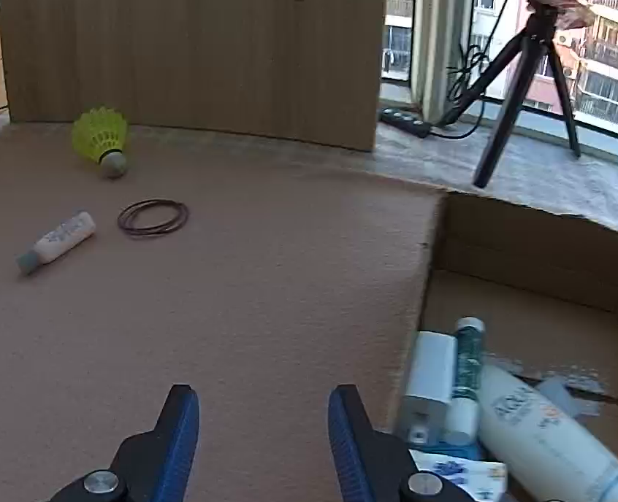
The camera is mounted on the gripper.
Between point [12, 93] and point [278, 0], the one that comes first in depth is point [278, 0].
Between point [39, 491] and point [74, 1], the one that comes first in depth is point [39, 491].
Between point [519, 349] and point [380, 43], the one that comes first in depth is point [519, 349].
